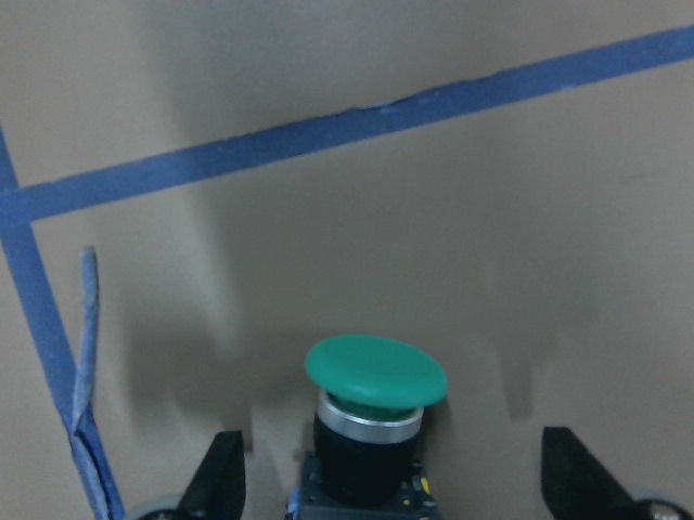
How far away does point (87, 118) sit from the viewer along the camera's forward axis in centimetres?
14.5

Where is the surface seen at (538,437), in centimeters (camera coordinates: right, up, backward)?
(6.2, -5.8, -16.5)

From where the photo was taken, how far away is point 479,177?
0.155m

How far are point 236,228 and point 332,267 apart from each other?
0.102 ft

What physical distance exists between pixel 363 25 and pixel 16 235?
119 millimetres

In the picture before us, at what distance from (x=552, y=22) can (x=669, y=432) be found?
0.138m

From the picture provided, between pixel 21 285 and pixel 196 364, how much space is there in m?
0.057

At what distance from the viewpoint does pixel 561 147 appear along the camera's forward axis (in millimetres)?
155

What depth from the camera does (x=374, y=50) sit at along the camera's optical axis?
0.148 m

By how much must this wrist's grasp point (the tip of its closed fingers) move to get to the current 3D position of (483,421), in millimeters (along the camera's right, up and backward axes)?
(31, 5, -3)

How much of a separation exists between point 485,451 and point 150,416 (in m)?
0.108

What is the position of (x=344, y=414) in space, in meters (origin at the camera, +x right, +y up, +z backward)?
(-0.001, -0.039, -0.127)

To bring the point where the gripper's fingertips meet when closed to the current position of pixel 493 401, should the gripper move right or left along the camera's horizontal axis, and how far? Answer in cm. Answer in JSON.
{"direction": "right", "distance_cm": 3.4}

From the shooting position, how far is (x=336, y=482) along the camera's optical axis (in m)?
0.132

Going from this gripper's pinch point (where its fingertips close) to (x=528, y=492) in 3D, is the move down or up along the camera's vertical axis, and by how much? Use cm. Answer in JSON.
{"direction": "down", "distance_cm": 1.9}

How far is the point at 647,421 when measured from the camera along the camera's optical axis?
16.6cm

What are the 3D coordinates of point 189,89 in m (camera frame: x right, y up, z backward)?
(-0.047, 0.050, -0.146)

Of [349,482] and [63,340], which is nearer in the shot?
[349,482]

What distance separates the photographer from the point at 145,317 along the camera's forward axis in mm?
153

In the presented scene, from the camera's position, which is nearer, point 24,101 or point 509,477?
point 24,101

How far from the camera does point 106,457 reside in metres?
0.157

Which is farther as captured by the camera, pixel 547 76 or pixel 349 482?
pixel 547 76

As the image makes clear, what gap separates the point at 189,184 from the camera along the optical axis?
0.149 meters

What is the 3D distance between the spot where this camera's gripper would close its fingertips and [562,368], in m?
0.061

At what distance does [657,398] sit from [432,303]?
0.082 metres
